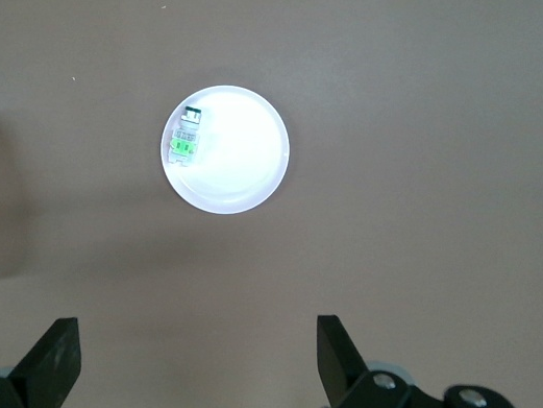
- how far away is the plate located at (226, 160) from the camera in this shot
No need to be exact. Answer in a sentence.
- The camera sees the plate located at (226, 160) at a depth of 60 cm.
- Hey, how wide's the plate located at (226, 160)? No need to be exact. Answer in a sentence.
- Side to side, the width of the plate located at (226, 160) is about 18 cm.
